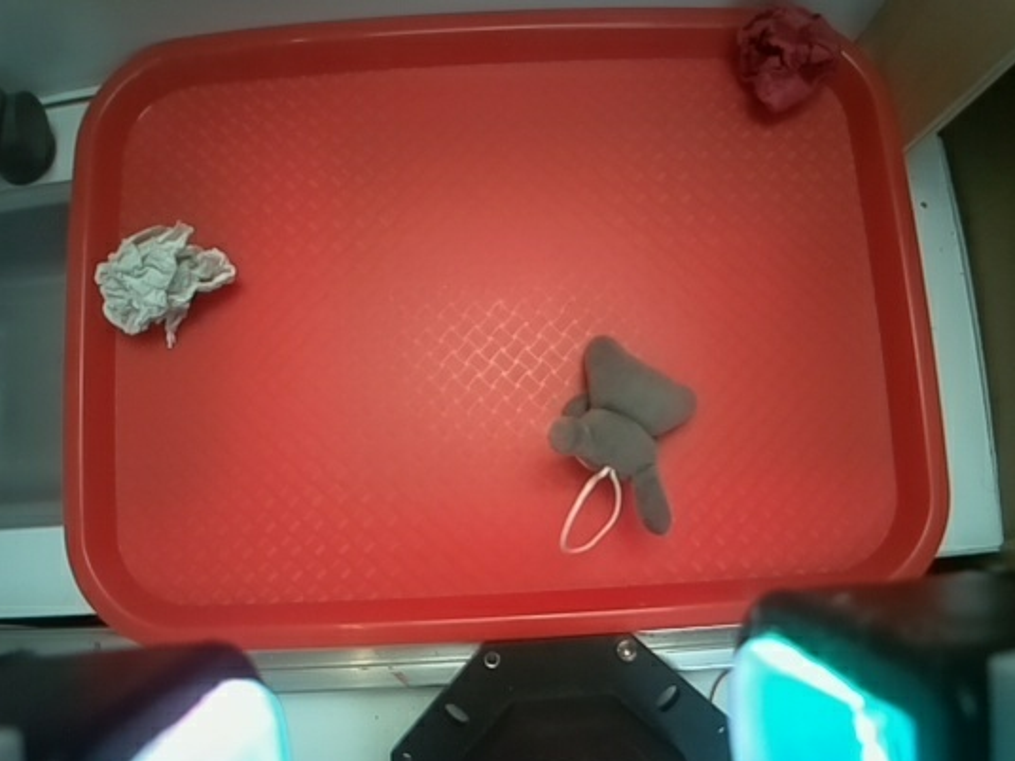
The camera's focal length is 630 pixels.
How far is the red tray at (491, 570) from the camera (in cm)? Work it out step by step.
Physical size ≈ 42.3 cm
Edges: (66, 348), (925, 305)
Size in the image = √((925 − 66)² + (348 − 305)²) = 860 px
Distance from the camera = focal length × physical size ÷ size in the image = 630 × 42.3 ÷ 860 = 31.0 cm
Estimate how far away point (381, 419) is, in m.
0.301
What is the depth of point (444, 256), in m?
0.308
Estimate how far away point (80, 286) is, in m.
0.294
